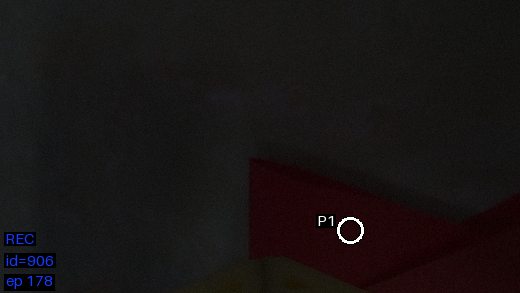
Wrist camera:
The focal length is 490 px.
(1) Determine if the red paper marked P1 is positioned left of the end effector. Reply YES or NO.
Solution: NO
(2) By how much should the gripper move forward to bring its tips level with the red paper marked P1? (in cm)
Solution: 3.3 centimetres
